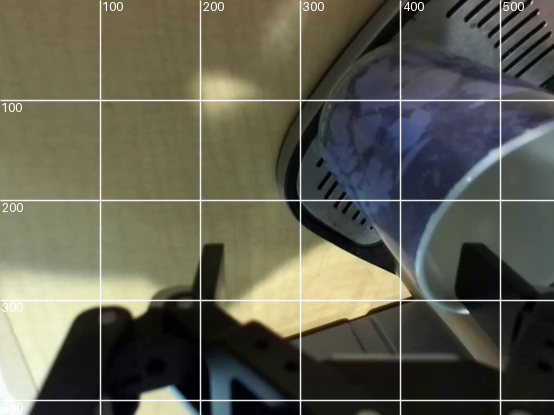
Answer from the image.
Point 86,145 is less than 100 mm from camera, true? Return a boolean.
False

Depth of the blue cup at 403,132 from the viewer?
162 mm

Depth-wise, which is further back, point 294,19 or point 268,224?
Point 268,224

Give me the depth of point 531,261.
174 mm

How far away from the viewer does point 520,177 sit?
181 mm

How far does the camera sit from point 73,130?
195 mm

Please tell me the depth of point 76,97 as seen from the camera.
187 mm

